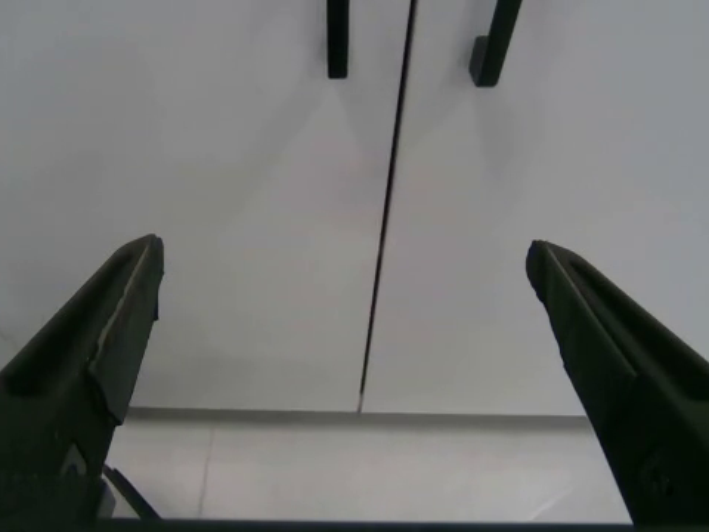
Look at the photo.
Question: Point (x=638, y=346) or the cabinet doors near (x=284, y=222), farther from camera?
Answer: My answer is the cabinet doors near (x=284, y=222).

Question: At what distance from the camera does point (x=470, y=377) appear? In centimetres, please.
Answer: That's 55.0 cm.

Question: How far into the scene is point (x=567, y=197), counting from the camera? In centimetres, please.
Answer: I'd estimate 35.6 cm.

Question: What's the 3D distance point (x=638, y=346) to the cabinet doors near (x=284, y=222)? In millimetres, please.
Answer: Best guess: 298 mm.

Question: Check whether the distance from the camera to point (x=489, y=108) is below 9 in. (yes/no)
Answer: no

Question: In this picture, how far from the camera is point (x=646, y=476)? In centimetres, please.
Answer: 8.6 cm or so.

